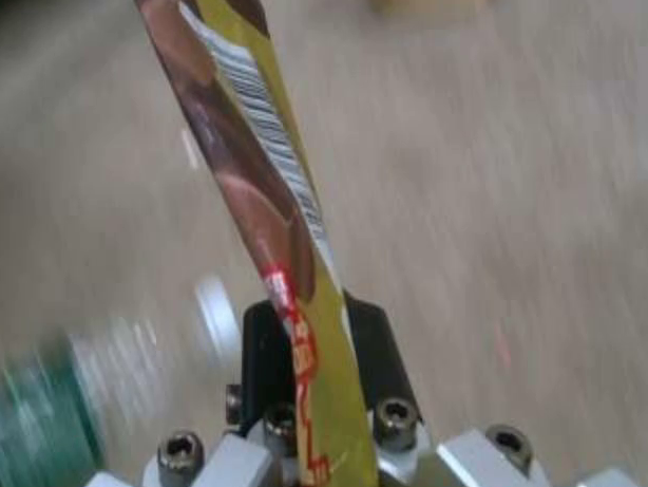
Input: What distance is point x=203, y=270 from the camera at?
Output: 42.0 cm
Input: How far away does point x=179, y=313 sit from the point where this was shot?
Output: 38.8 cm
Input: Range to point x=367, y=339?
Output: 12.0 cm
Input: Less than 100 cm between the lens and point x=522, y=12? Write 1 for yes and 0 for no.
Output: 1
Input: From where this photo was taken, how far away is point x=462, y=37?
Output: 60.8 cm
Input: From the camera's point of view, which is nearer: point x=420, y=120 or point x=603, y=248?
Output: point x=603, y=248
